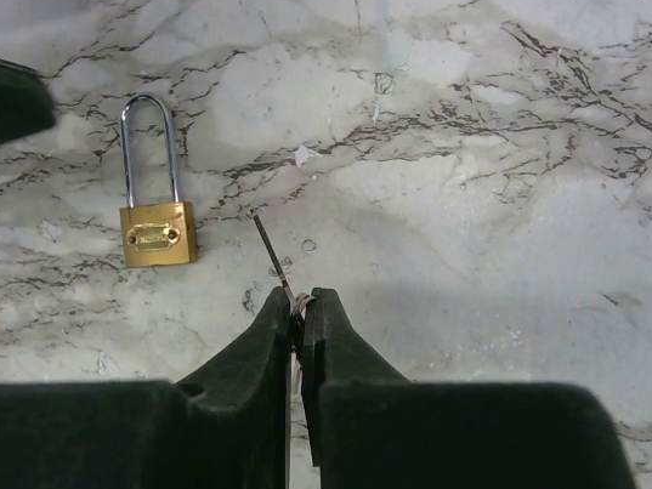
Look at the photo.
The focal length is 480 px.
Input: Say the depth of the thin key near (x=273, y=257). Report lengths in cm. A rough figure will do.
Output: 20 cm
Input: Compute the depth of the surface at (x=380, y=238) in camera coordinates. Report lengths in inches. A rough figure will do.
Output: 8 in
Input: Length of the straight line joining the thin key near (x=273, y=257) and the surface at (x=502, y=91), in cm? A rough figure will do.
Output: 11 cm
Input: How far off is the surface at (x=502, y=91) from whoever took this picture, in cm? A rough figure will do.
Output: 18 cm
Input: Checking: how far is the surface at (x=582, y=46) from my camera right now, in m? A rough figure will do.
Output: 0.18 m
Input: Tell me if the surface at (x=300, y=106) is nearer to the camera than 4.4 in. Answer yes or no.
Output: no
